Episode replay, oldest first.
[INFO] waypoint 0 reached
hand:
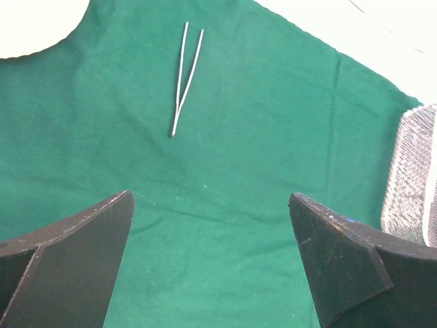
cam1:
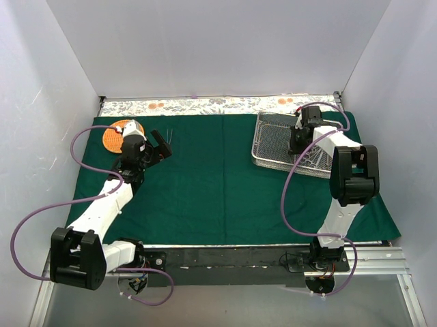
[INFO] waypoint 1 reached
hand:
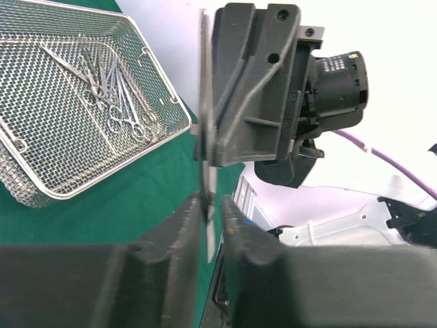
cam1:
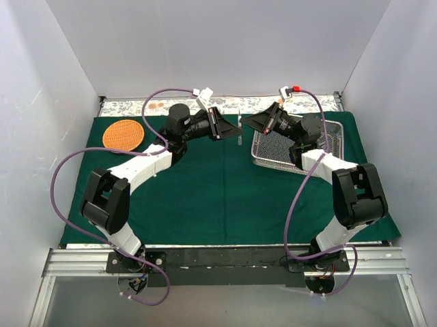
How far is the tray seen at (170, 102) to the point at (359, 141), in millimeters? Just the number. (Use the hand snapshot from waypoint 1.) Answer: 364
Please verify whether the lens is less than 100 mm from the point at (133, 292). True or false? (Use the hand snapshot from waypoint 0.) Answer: False.
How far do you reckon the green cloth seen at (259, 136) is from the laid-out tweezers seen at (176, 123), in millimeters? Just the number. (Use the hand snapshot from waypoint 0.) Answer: 109
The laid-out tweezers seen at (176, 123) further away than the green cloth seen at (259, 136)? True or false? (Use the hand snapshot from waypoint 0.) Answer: False.
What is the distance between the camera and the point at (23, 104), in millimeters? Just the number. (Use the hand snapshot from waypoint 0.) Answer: 231
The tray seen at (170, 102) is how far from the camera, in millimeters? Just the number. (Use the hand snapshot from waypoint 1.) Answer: 554
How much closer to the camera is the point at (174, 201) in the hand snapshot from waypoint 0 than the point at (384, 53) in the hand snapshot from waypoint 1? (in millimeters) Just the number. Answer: 240
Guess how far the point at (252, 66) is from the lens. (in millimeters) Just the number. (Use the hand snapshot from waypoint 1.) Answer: 158
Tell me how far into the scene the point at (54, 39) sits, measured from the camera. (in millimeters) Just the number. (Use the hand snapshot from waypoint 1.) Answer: 431
